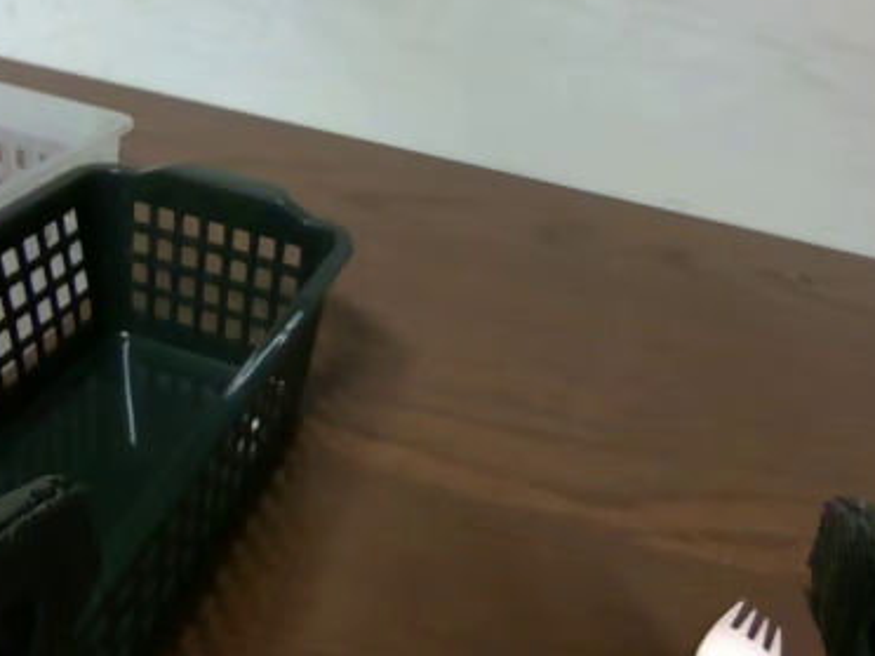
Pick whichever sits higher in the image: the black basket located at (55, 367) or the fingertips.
the black basket located at (55, 367)
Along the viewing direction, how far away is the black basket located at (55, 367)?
0.331 m
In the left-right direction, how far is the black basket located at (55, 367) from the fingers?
left: 0.172 m
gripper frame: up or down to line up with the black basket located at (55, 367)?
down
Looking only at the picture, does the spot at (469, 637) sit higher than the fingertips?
no
